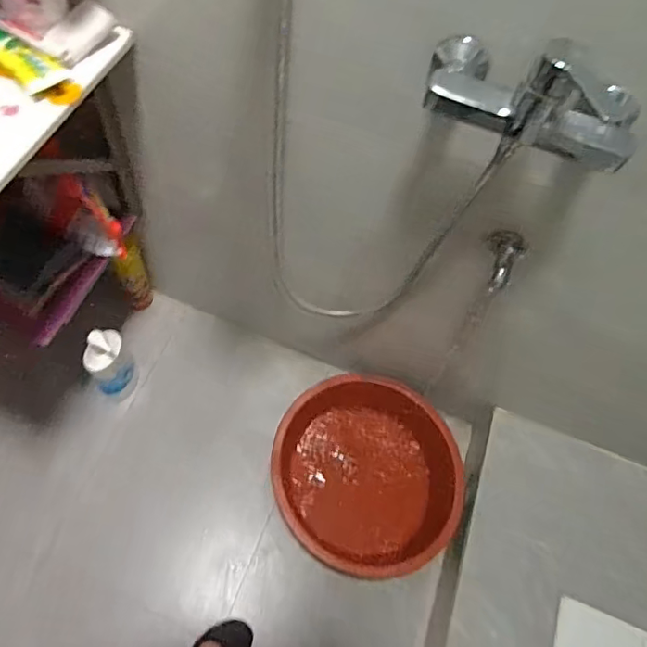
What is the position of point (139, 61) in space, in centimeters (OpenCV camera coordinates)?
(-27.0, -38.4, 72.6)

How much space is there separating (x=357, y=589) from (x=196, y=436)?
0.45m

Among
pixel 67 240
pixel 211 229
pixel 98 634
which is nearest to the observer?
pixel 67 240

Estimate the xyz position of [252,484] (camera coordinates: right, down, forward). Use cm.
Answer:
(-15.9, 34.3, 120.7)

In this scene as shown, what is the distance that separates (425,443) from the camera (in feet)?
4.09

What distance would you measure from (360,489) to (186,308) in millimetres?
606

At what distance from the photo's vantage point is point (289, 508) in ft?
3.87

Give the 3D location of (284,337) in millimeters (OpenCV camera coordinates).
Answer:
(-101, 31, 1334)

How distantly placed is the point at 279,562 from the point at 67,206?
2.714ft

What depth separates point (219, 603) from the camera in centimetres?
115.5

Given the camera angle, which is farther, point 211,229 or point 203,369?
point 211,229

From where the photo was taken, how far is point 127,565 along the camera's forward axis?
3.864ft

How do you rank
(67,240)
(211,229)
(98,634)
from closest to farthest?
(67,240) < (98,634) < (211,229)

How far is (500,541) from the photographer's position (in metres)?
1.11

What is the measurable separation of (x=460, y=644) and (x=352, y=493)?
315 millimetres

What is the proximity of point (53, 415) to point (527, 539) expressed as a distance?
1028 millimetres

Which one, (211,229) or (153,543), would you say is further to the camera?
(211,229)

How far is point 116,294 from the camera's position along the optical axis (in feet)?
4.03

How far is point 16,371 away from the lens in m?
1.22

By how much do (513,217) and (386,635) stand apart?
876mm

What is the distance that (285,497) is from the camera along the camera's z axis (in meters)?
1.20

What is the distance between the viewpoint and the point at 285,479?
121.2 cm

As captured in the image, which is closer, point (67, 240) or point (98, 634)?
point (67, 240)
